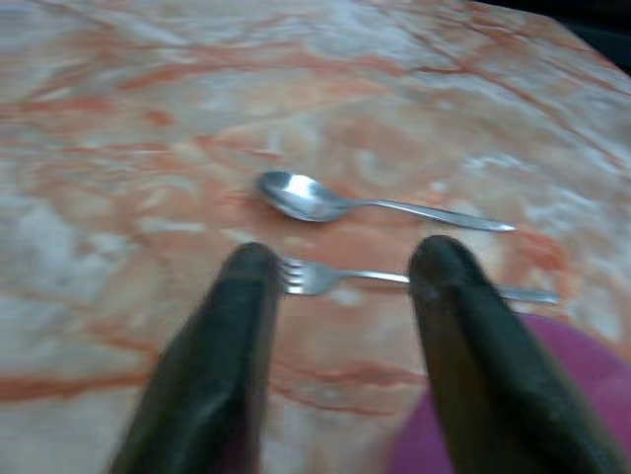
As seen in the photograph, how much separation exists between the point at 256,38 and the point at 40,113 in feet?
0.808

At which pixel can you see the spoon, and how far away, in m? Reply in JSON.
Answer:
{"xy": [305, 198], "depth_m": 0.250}

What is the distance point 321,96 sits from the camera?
381 millimetres

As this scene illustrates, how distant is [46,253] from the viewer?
0.694 ft

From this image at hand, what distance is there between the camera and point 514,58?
1.826ft

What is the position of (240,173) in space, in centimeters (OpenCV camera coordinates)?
(-5.6, -4.4, 28.1)

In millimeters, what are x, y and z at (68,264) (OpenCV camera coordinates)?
(-132, 14, 209)

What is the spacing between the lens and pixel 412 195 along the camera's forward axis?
11.72 inches

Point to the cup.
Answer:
(593, 365)

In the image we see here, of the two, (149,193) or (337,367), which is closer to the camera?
(337,367)

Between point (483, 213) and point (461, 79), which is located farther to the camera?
point (461, 79)

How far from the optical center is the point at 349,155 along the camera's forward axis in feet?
1.044

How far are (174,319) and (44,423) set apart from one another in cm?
6.4

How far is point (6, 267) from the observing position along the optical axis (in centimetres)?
20.2

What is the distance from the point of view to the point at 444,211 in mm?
289

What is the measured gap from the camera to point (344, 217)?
268mm

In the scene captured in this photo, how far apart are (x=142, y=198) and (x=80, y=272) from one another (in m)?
0.061

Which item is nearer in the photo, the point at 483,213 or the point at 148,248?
the point at 148,248

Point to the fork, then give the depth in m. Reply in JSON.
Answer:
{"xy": [335, 276], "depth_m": 0.231}

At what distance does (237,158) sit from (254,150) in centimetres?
1.7
